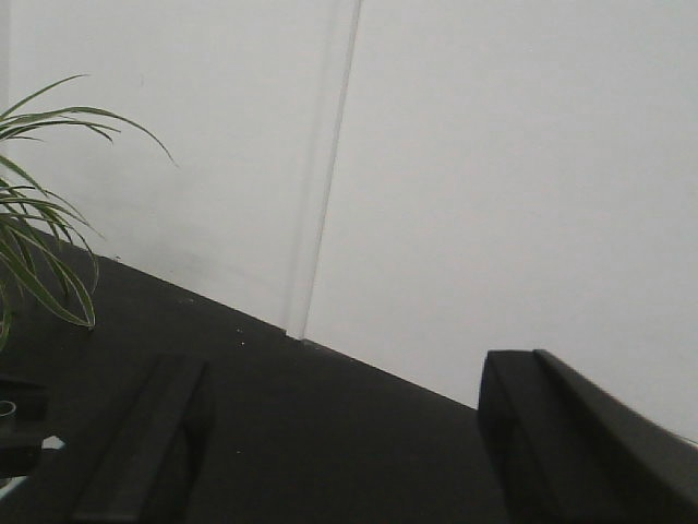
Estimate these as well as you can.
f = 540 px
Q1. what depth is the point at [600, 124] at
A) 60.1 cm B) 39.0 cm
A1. A) 60.1 cm

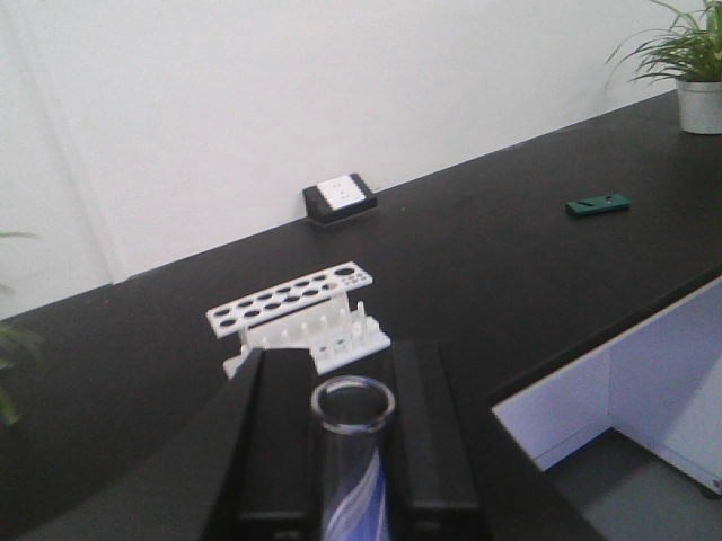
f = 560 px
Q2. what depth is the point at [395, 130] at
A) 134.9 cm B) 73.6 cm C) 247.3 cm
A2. A) 134.9 cm

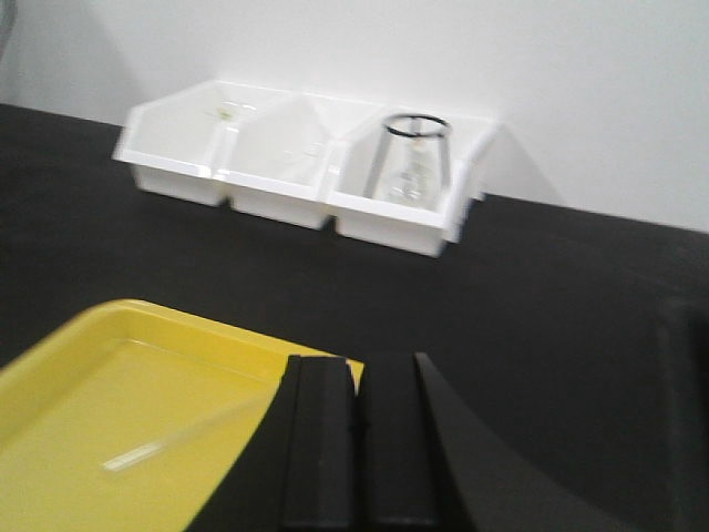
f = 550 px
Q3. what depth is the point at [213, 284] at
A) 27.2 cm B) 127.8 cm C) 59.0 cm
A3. C) 59.0 cm

